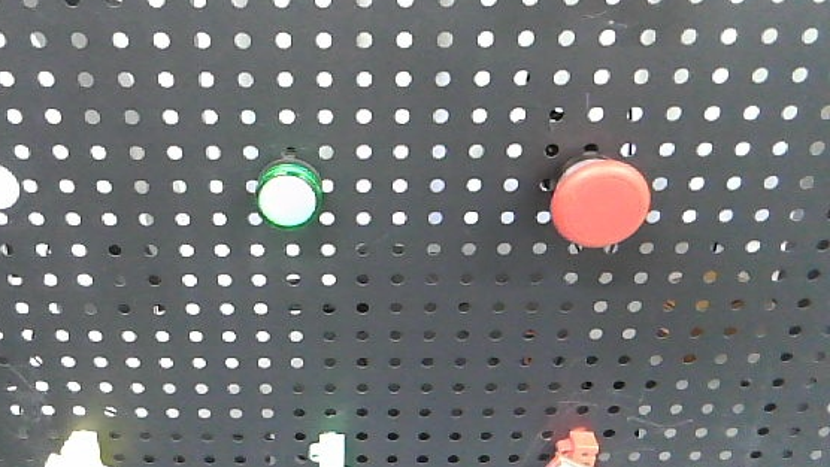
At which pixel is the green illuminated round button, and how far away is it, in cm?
(288, 193), 30.2 cm
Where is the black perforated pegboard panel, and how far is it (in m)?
(233, 214), 0.321 m
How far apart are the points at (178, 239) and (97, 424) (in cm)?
12.4
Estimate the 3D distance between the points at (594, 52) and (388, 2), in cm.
8.5
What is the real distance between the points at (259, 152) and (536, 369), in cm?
17.2
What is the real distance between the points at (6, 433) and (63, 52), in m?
0.21
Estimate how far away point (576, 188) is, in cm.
29.2
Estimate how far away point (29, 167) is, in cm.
31.3
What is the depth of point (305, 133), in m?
0.30
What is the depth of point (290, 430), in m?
0.38
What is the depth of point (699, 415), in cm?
37.5
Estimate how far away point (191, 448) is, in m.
0.38
